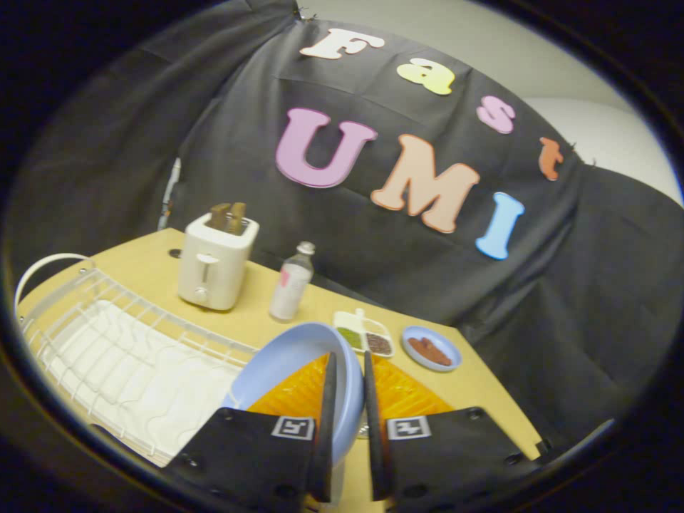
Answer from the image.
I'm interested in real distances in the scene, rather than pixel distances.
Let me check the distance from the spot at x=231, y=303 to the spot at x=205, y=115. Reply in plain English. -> Taking depth into account, the spot at x=231, y=303 and the spot at x=205, y=115 are 80.8 cm apart.
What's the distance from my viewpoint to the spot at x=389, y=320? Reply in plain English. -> The spot at x=389, y=320 lies at roughly 64.5 cm from the camera.
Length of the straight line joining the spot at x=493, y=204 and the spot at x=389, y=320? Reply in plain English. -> The vector from the spot at x=493, y=204 to the spot at x=389, y=320 has a length of 64.8 cm.
